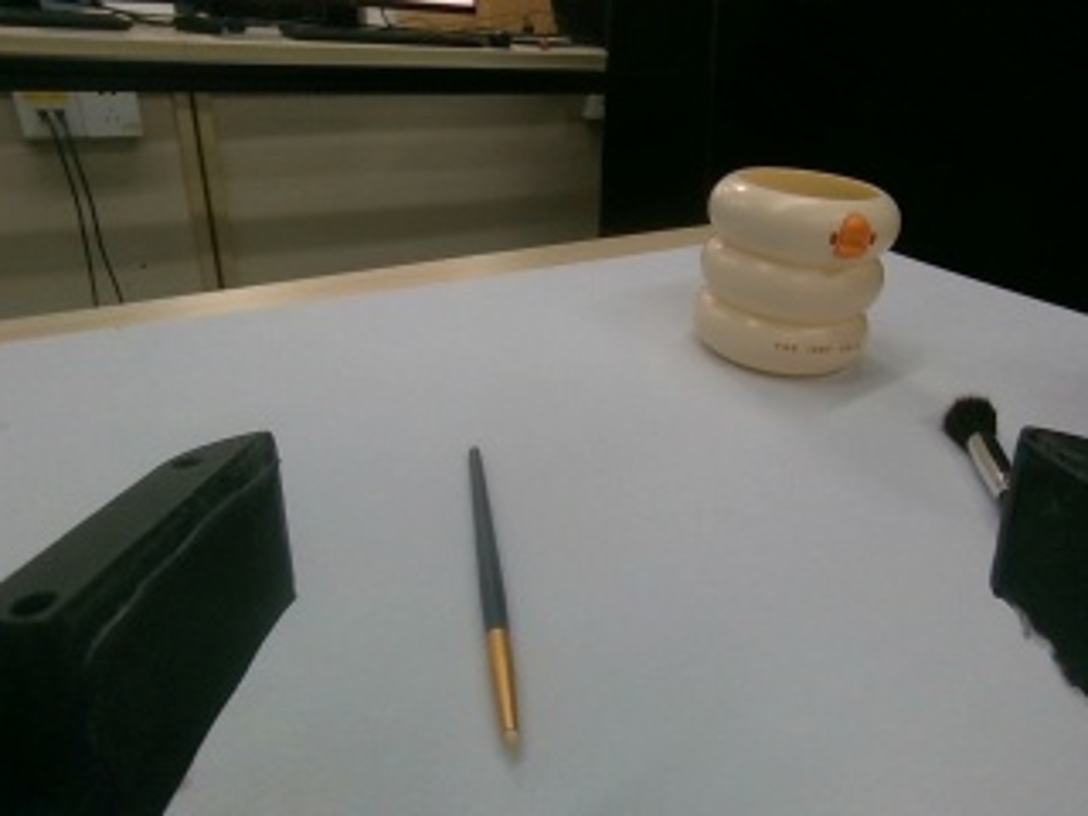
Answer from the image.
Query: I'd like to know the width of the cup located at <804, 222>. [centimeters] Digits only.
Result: 9.8
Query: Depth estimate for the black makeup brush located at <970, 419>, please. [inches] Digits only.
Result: 13.9
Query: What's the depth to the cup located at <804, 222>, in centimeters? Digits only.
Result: 36.7
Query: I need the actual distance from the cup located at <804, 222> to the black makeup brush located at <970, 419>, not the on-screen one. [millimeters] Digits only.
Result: 125
